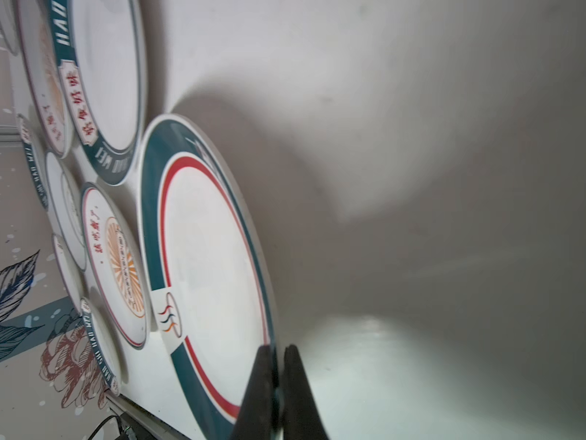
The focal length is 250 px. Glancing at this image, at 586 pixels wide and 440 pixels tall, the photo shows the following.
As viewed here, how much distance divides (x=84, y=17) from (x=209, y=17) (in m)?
0.17

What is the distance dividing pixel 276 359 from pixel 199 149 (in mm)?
89

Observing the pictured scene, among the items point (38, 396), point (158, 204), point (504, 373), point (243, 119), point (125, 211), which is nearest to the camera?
point (504, 373)

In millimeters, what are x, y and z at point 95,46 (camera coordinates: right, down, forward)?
(-165, -135, 194)

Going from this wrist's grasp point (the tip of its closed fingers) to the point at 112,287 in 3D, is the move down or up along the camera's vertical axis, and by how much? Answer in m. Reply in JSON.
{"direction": "down", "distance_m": 0.036}

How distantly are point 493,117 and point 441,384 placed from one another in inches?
3.23

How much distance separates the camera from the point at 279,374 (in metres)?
0.09

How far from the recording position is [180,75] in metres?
0.13

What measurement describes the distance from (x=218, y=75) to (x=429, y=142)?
3.77 inches

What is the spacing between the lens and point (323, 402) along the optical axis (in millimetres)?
129

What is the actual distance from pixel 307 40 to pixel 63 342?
36.36 inches

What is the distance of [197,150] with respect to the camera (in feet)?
0.38

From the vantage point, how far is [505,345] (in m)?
0.08

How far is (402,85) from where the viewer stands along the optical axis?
73 millimetres

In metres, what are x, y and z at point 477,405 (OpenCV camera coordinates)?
(0.060, 0.056, 0.085)

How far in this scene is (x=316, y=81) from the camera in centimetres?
8.7

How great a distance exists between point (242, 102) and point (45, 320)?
0.88 m

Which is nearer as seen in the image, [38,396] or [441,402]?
[441,402]

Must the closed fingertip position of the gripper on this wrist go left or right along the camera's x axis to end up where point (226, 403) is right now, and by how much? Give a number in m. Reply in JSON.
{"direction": "left", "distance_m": 0.035}

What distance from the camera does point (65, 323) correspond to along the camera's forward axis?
655mm

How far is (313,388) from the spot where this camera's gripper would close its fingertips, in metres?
0.05

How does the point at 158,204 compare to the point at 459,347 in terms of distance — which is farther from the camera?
the point at 158,204

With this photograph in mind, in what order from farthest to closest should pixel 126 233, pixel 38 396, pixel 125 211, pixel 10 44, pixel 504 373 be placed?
1. pixel 38 396
2. pixel 10 44
3. pixel 125 211
4. pixel 126 233
5. pixel 504 373

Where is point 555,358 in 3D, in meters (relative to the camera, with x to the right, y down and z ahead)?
(0.069, 0.034, 0.070)

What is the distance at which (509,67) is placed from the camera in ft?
0.20

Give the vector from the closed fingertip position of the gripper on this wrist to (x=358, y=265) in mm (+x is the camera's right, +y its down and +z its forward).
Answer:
(32, -33, 3)

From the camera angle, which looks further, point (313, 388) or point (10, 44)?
point (10, 44)
